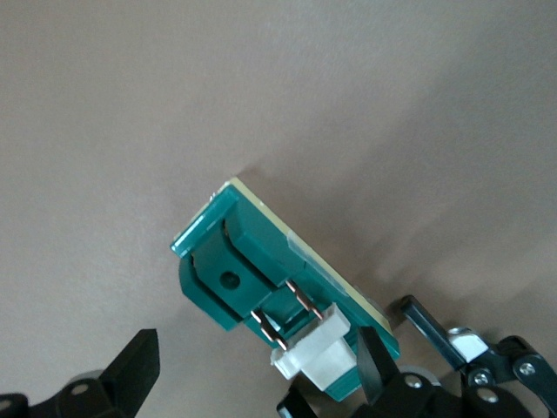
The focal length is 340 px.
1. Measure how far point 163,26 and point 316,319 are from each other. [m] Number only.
0.155
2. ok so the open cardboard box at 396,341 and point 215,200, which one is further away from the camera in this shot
Open cardboard box not found.
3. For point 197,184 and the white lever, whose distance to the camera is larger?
point 197,184
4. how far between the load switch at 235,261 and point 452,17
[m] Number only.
0.144
